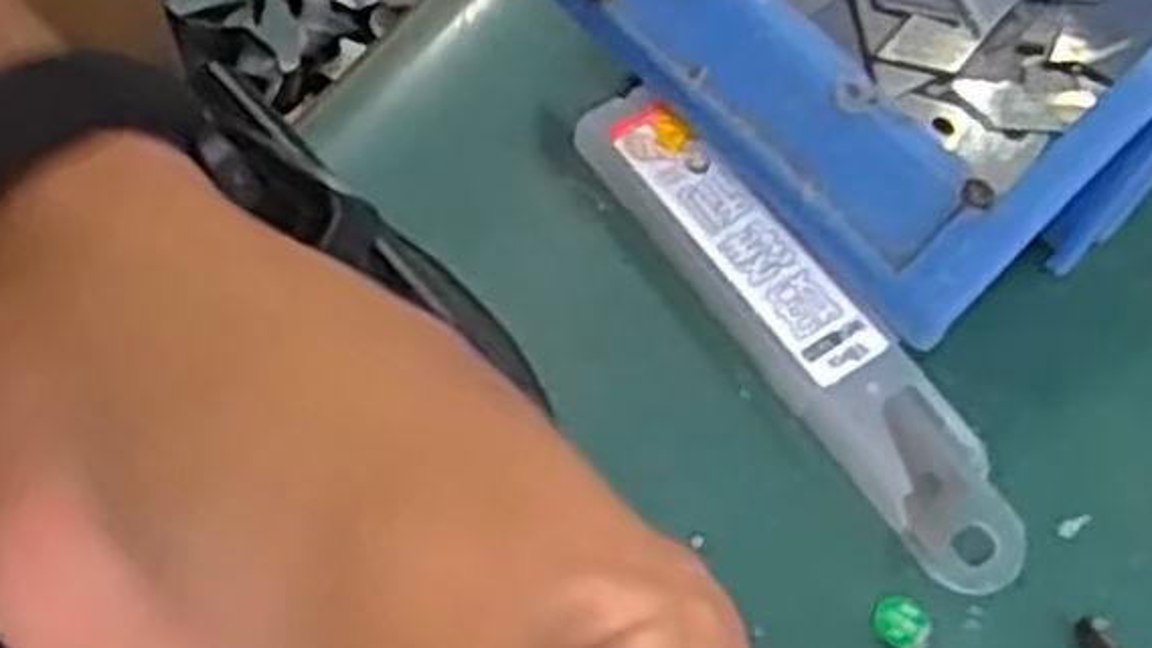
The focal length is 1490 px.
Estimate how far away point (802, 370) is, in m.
0.305
